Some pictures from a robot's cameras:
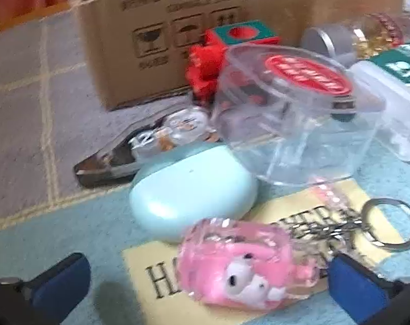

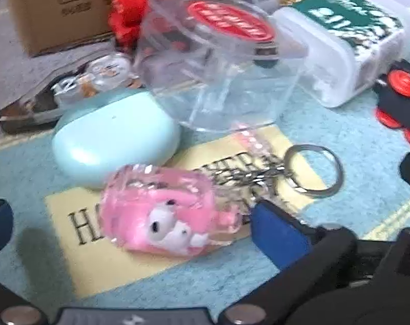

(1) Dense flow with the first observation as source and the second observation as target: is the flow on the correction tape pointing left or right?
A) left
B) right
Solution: A) left
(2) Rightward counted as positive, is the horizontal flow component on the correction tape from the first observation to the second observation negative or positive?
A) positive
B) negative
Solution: B) negative
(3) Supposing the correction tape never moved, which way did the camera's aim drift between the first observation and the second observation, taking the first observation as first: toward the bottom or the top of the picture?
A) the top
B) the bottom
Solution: B) the bottom
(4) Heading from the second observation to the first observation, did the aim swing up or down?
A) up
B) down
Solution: A) up
